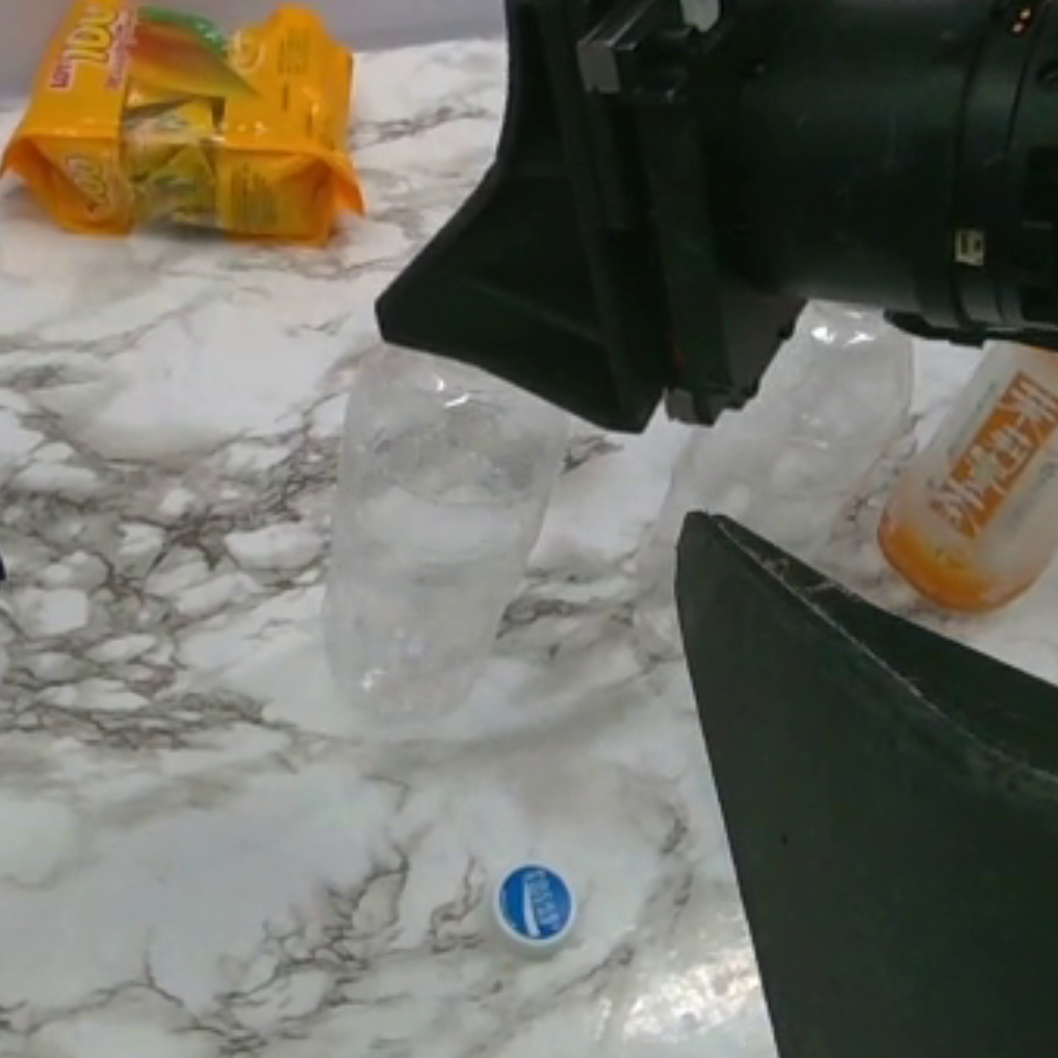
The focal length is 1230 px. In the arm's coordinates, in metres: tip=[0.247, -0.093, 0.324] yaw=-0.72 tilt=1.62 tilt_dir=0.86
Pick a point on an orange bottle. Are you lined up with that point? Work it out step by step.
Orange bottle: pixel (1043, 426)
Spot straight below the gripper: below the image
Offset right in the image: about 0.248 m
Offset up in the image: about 0.192 m
Image right, in the arm's axes = (cos(yaw), sin(yaw)) = (cos(-0.72), sin(-0.72)) = (0.752, -0.659)
Image up, in the arm's axes = (-sin(yaw), cos(yaw)) = (0.659, 0.752)
Move = offset right * image right + offset up * image up = 0.248 * (0.752, -0.659) + 0.192 * (0.659, 0.752) = (0.313, -0.019) m
Target = tip + move = (0.247, -0.093) + (0.313, -0.019) = (0.560, -0.112) m
Distance to move = sqrt(0.313^2 + (-0.019)^2) = 0.314 m
Lined up (within 0.02 m)? 0.314 >= 0.02, so no
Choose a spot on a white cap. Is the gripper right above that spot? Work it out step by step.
White cap: pixel (532, 900)
Spot straight below the gripper: below the image
Offset right in the image: about 0.075 m
Offset up in the image: about 0.067 m
Image right, in the arm's axes = (cos(yaw), sin(yaw)) = (cos(-0.72), sin(-0.72)) = (0.752, -0.659)
Image up, in the arm's axes = (-sin(yaw), cos(yaw)) = (0.659, 0.752)
Move = offset right * image right + offset up * image up = 0.075 * (0.752, -0.659) + 0.067 * (0.659, 0.752) = (0.101, 0.001) m
Target = tip + move = (0.247, -0.093) + (0.101, 0.001) = (0.348, -0.092) m
Distance to move = sqrt(0.101^2 + 0.001^2) = 0.101 m
Lined up (within 0.02 m)? 0.101 >= 0.02, so no
